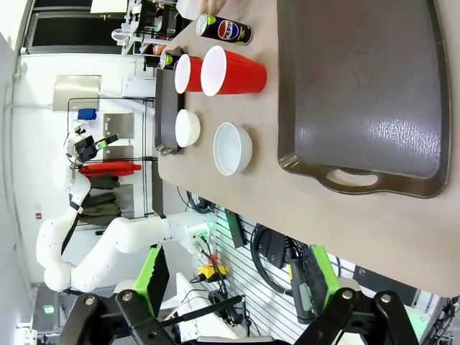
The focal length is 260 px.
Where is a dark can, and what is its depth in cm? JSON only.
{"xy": [211, 26], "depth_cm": 46.3}
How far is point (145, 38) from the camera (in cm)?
226.7
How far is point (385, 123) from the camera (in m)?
0.295
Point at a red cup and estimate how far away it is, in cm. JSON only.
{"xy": [228, 73], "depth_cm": 43.0}
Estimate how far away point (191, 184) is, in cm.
84.6
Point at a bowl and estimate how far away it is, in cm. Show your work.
Location: (187, 125)
Opposite edges: (187, 110), (187, 146)
Size in pixels = 146 - 110 = 36 px
Actual size ≈ 10.4 cm
Depth = focal length · actual size / size in pixels = 260 · 10.4 / 36 = 75.1 cm
